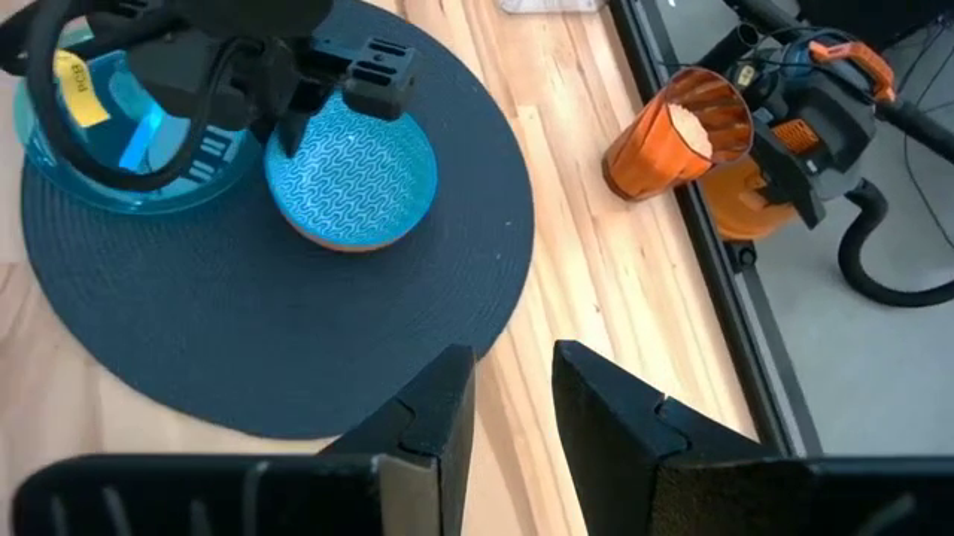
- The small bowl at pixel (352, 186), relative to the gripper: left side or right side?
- Left
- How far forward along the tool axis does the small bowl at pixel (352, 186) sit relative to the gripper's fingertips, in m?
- ~0.248 m
